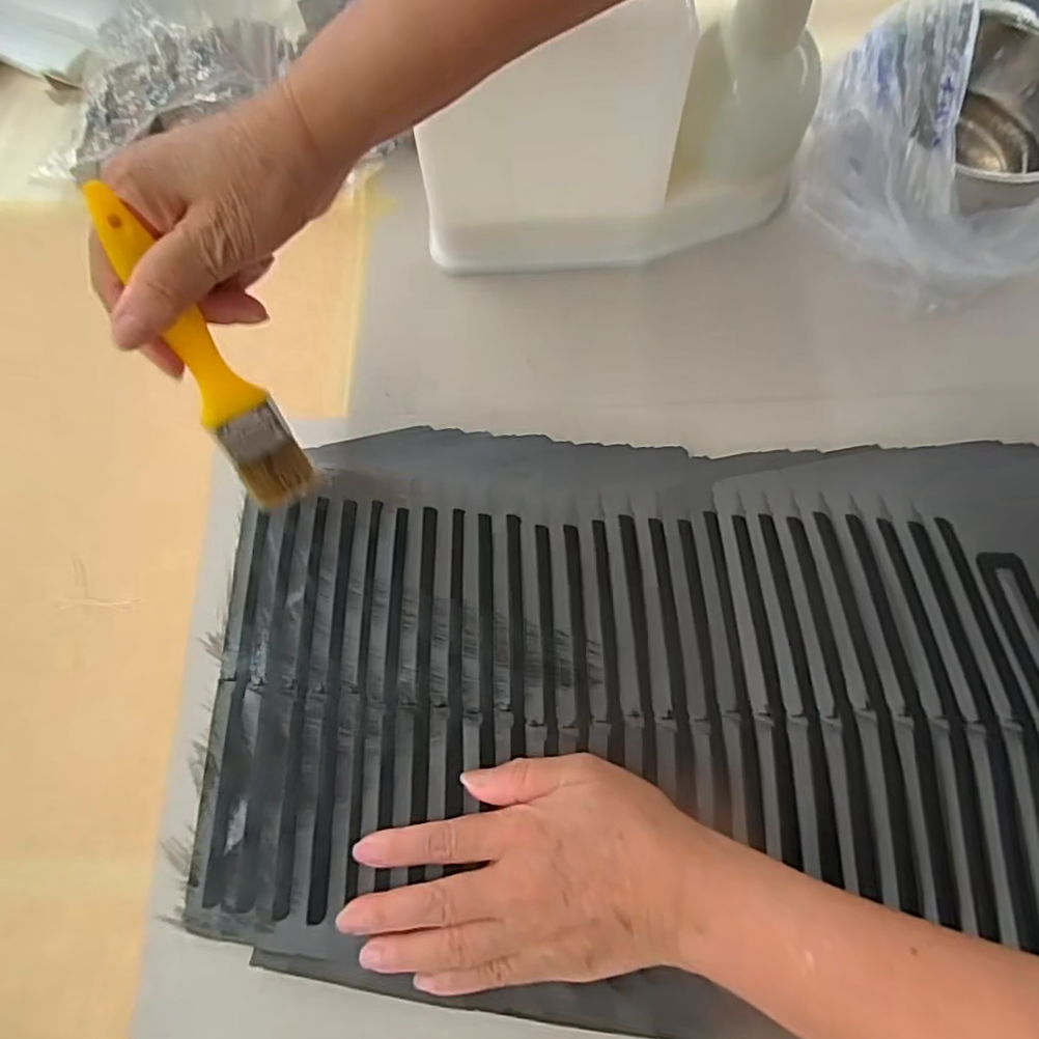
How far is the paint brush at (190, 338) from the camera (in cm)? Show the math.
Edges: (82, 187), (298, 498)
Physical size across the line of sight ≈ 18.7 cm
Apparent size = √((298 − 82)² + (498 − 187)²) = 379 px
Focal length ≈ 650 px
Depth = focal length × physical size ÷ apparent size = 650 × 18.7 ÷ 379 = 32.1 cm
